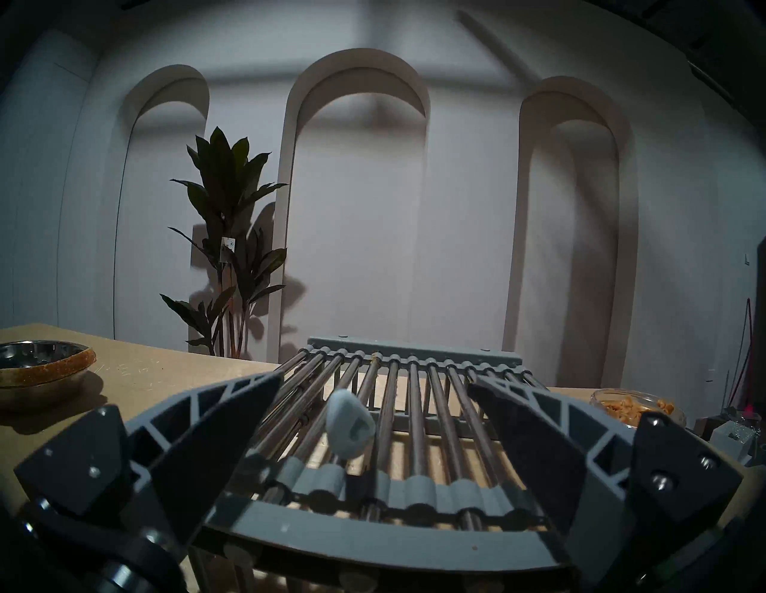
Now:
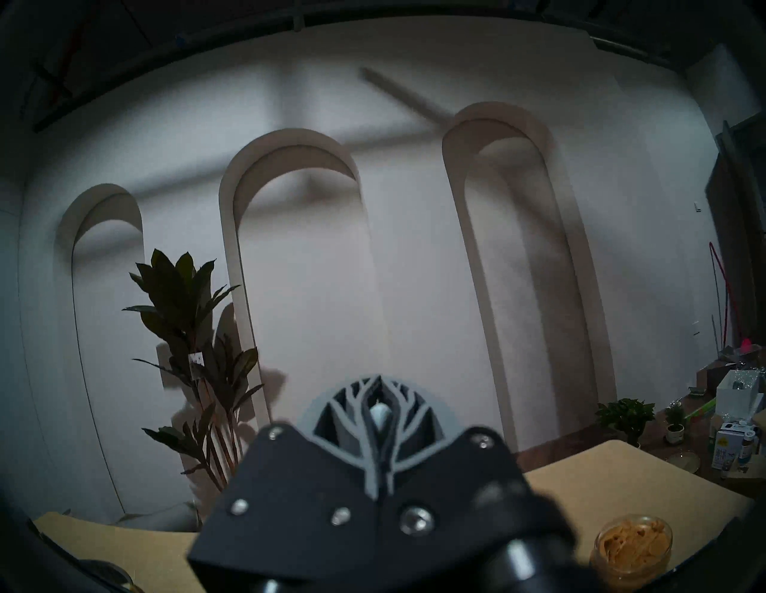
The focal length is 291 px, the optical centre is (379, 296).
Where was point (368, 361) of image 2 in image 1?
[388, 293]
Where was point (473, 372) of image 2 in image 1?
[483, 335]
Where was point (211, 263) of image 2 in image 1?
[265, 155]
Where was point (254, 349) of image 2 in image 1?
[283, 250]
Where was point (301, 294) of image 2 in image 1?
[341, 214]
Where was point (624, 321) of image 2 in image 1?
[646, 337]
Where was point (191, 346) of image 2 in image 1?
[227, 231]
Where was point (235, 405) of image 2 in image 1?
[252, 298]
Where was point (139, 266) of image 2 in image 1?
[198, 140]
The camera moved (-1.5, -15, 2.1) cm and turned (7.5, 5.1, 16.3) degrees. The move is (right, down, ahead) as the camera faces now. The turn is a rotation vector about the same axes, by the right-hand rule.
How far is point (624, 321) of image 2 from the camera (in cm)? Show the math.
In image 1: (646, 337)
Lens distortion: too large to triangulate
Depth ≈ 161.0 cm
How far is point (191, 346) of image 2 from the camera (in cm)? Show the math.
In image 1: (227, 231)
Lens distortion: too large to triangulate
Depth ≈ 132.4 cm
